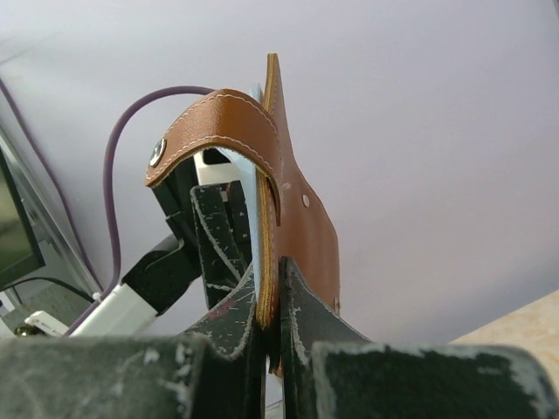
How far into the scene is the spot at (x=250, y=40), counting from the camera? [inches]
26.4 in

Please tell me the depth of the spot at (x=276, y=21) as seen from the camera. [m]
0.665 m

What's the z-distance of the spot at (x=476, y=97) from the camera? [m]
0.683 m

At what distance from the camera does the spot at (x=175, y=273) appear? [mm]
388 mm

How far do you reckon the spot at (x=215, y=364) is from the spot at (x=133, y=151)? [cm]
72.3 cm

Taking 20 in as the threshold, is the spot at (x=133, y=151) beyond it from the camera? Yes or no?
yes

